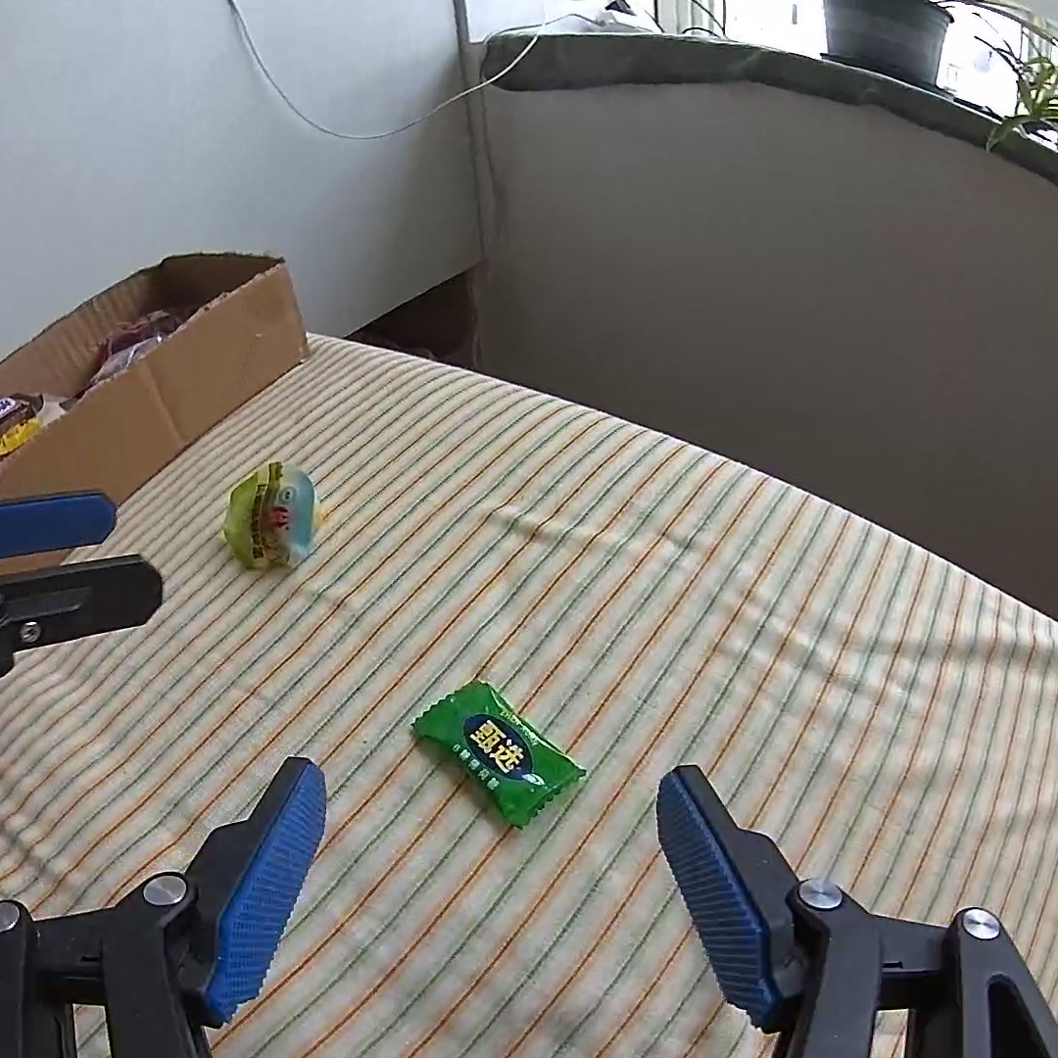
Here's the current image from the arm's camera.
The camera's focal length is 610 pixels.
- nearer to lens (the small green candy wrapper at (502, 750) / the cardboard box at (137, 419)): small green candy wrapper
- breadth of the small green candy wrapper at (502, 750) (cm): 2.1
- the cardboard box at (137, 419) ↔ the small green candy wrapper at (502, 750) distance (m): 0.227
